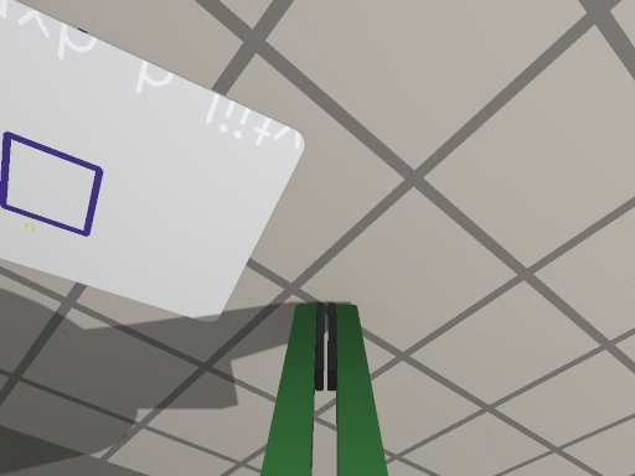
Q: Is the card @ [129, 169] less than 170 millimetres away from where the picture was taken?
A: Yes
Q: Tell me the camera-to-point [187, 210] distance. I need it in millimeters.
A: 84 millimetres
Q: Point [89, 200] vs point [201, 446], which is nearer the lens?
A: Point [89, 200]
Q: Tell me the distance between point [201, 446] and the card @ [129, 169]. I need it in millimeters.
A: 101 millimetres
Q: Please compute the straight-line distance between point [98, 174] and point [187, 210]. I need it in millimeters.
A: 17 millimetres
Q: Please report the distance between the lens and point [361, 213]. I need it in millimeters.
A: 86 millimetres
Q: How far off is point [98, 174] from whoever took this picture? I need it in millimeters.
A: 80 millimetres
